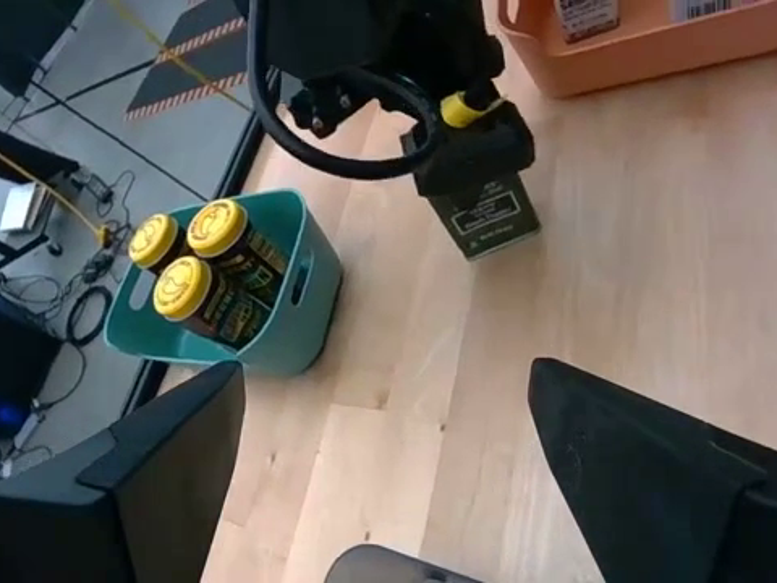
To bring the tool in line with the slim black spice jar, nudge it right.
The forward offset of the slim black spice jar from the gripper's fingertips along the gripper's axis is 24.1 centimeters.
